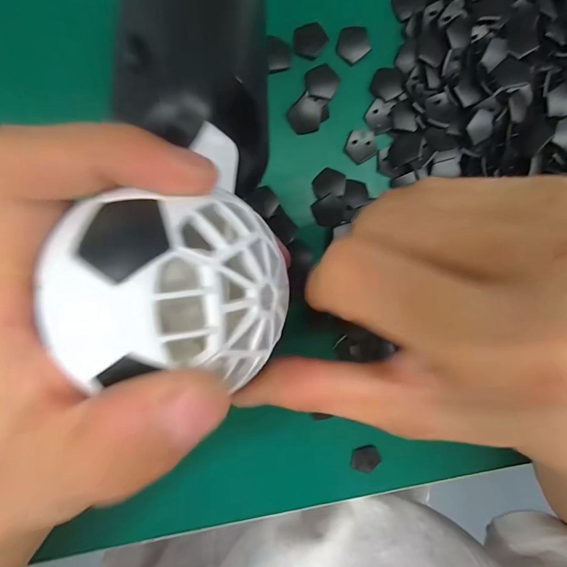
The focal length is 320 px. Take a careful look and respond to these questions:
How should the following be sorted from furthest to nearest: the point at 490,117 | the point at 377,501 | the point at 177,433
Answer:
the point at 377,501 → the point at 490,117 → the point at 177,433

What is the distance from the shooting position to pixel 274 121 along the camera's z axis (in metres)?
0.186

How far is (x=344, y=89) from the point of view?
190mm

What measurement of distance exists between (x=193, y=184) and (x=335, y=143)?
0.145 metres

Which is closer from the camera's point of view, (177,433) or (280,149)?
(177,433)

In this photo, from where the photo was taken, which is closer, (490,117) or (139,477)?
(139,477)

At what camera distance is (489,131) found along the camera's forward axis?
0.614 ft

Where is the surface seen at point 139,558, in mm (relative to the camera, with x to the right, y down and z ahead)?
(-106, 203, 239)

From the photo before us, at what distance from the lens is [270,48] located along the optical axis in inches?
7.26

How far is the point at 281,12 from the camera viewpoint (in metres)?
0.184

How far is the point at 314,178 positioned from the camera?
7.67 inches

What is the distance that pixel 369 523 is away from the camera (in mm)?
259

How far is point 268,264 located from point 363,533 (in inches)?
10.69

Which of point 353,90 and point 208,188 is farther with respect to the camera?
point 353,90

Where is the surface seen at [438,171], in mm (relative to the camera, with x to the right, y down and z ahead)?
(92, -67, 193)

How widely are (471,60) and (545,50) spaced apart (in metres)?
0.045

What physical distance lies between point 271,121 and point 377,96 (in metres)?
0.065

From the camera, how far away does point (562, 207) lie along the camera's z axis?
0.264 feet

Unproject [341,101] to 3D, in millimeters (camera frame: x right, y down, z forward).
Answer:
(34, -107, 190)

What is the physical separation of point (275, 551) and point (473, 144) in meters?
0.275

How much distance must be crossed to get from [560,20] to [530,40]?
0.084ft

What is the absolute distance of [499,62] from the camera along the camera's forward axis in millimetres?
188

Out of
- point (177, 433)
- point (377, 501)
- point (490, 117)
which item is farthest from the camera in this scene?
point (377, 501)
